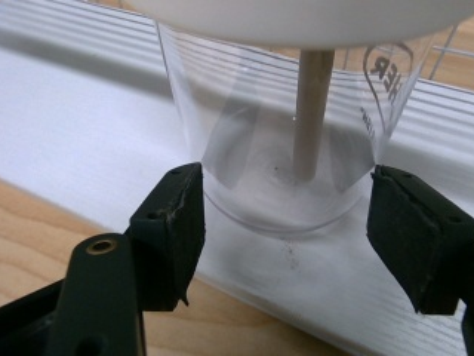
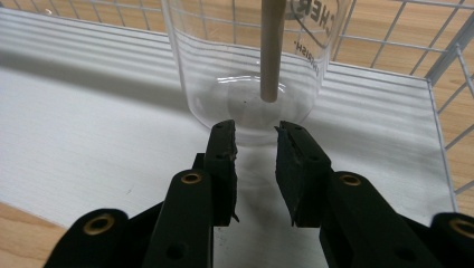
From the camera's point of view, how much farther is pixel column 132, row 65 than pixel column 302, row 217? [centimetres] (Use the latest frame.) 9.5 centimeters
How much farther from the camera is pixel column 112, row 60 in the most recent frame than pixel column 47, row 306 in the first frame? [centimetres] 11.1 centimeters
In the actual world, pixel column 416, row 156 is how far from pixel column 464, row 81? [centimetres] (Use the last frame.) 10.9 centimeters
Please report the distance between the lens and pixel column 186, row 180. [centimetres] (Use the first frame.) 8.8 centimeters
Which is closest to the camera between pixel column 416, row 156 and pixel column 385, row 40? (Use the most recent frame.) pixel column 416, row 156
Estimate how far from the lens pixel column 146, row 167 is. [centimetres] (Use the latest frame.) 12.1 centimeters
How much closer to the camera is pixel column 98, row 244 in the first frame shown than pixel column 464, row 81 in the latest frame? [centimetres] 11.1 centimeters
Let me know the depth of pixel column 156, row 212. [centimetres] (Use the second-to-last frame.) 7.3 centimeters
